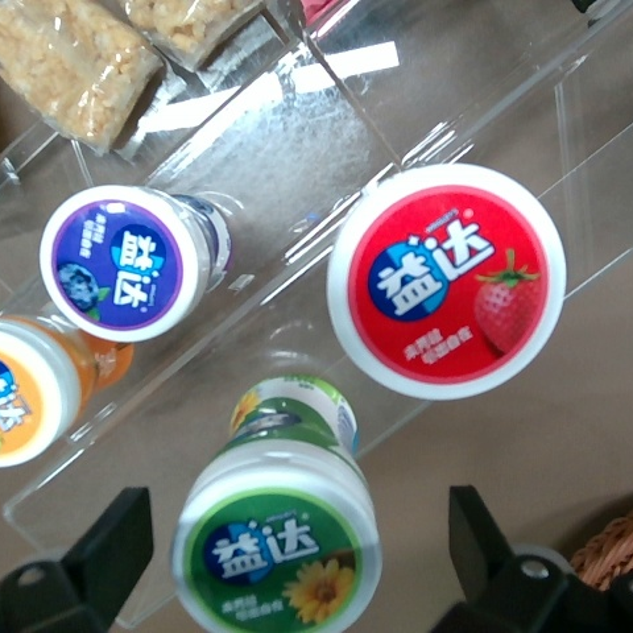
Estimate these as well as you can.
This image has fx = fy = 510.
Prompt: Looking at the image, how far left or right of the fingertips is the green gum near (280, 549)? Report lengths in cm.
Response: 0.4 to the left

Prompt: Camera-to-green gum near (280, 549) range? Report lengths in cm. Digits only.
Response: 12.8

